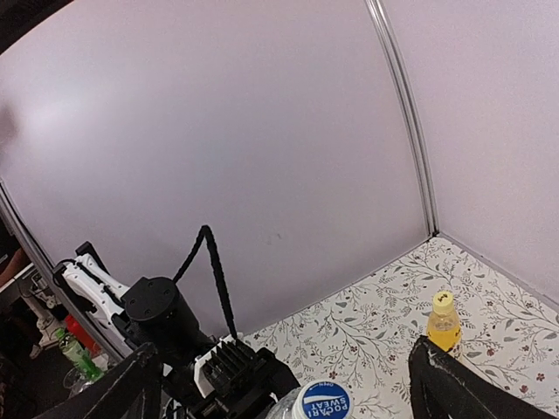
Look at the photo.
Q1. Leaving out the nearer of the yellow bottle at (443, 323) and the blue-white cap at (325, 399) to the camera, is the yellow bottle at (443, 323) the one left?
A1. yes

Q2. Looking at this photo, which side of the blue-white cap at (325, 399) holds the yellow bottle at (443, 323), right or left?
A2. right

Q3. Would the NumPy slice img[:, :img.shape[1] // 2] include the yellow bottle at (443, 323)?
A3. no

